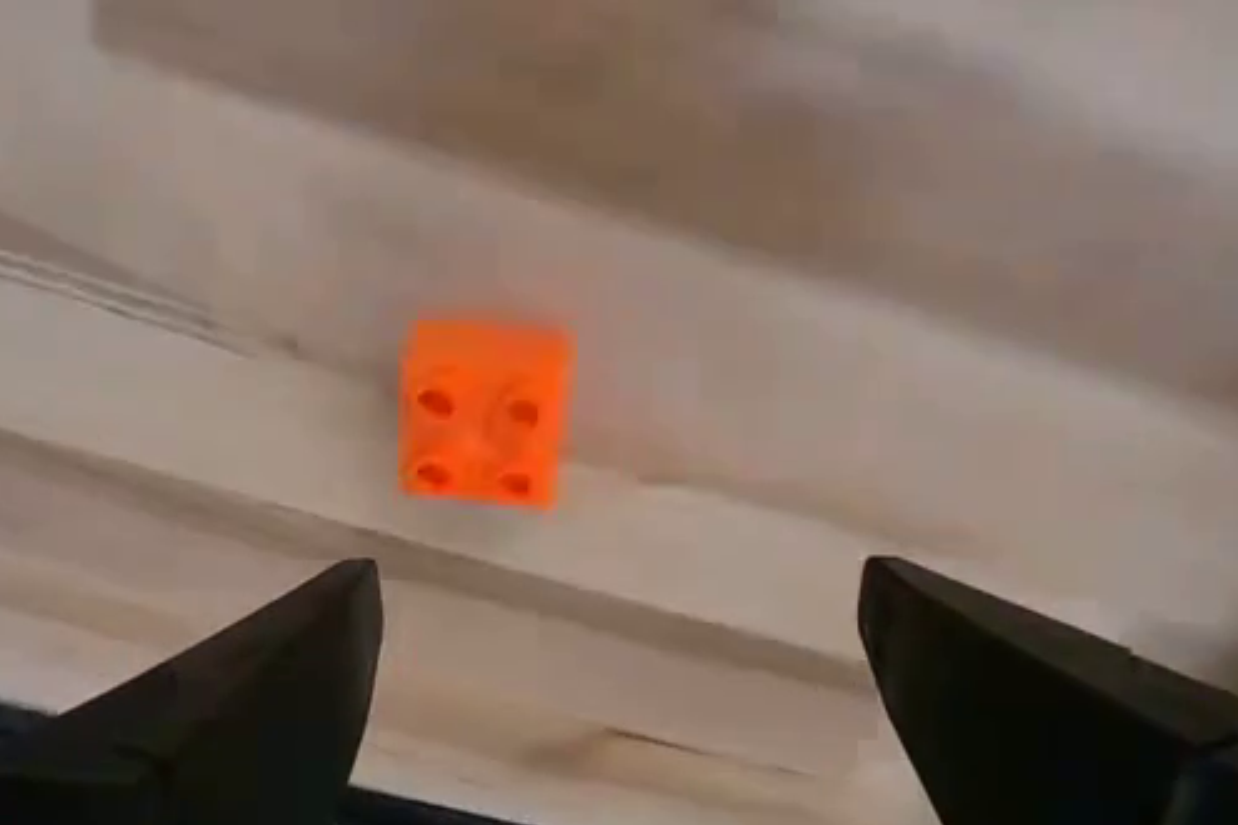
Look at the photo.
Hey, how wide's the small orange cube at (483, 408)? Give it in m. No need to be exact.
0.03 m
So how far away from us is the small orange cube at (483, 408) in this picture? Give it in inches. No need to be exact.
6 in
